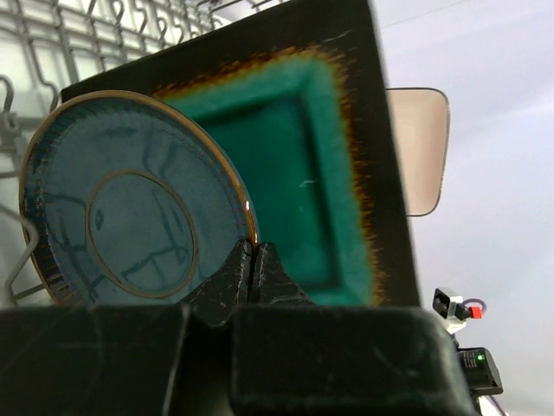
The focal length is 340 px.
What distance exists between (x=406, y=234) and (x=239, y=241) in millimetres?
93

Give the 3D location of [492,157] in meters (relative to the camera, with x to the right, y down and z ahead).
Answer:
(0.493, -0.120, 0.748)

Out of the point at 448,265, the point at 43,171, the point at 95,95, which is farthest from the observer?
the point at 448,265

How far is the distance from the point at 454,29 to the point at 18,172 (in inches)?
32.53

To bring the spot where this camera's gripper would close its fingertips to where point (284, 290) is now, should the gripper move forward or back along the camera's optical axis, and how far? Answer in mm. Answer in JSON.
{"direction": "back", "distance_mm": 61}

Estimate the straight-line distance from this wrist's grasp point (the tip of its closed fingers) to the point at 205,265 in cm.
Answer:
3.4

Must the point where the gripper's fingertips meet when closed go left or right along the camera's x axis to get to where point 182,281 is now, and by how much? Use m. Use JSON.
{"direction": "left", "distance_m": 0.040}

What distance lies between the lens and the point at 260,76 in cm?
19.2

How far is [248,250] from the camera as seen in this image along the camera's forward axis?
130mm

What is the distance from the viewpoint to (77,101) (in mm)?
156

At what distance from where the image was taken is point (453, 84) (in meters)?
0.739

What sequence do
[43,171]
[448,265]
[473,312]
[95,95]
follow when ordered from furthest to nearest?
[448,265] > [473,312] > [43,171] > [95,95]

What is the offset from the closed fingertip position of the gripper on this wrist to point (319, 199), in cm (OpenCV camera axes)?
(3.4, -2.3, 4.9)

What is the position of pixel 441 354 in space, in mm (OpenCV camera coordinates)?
(16, 13, 31)

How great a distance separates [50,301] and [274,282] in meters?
0.184

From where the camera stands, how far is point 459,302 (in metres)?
0.548

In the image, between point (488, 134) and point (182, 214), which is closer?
point (182, 214)

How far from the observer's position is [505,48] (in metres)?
0.690

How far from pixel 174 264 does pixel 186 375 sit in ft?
0.453

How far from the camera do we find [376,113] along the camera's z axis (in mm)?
172

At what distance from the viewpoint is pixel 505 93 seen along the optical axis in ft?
2.328

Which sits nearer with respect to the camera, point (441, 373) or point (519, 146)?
point (441, 373)

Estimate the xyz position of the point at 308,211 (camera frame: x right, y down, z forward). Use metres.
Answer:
(0.023, 0.000, 0.203)

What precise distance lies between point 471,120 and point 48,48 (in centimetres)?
79.1

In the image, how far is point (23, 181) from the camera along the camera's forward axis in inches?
7.13

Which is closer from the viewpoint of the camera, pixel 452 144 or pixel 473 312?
pixel 473 312

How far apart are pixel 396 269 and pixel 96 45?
27.9 centimetres
